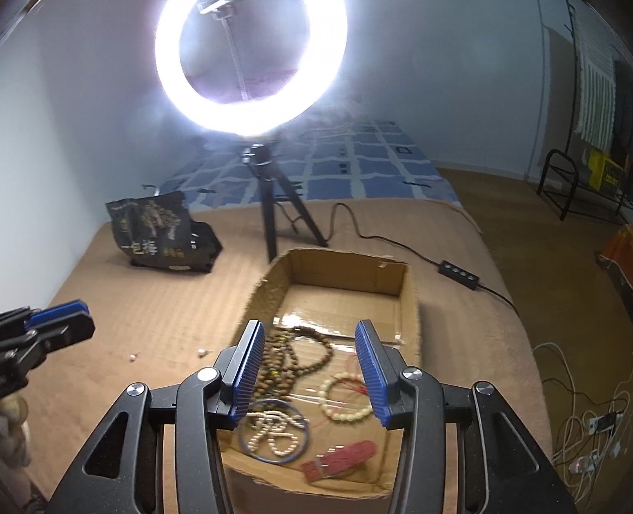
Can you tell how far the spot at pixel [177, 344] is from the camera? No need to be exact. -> 29 cm
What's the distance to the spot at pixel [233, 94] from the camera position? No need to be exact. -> 25 cm
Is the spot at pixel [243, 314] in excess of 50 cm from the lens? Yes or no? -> No
